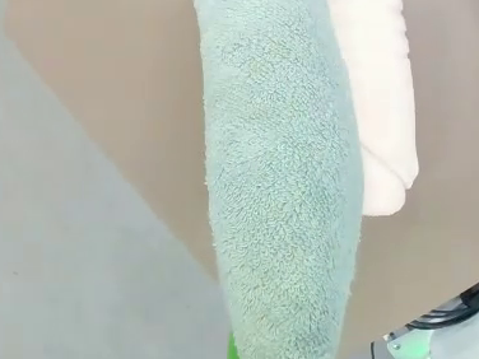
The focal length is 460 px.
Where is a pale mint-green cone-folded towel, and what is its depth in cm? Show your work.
Pixel: (284, 176)
Edges: (209, 209), (361, 194)
Span in pixels = sqrt((361 - 209)^2 + (209 - 194)^2) = 153 px
Real span: about 4.6 cm
Distance from the camera = focal length * real span / span in pixels = 460 * 4.6 / 153 = 13.8 cm
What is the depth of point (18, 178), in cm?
155.9
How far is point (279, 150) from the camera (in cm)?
13.0
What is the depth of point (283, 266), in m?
0.12
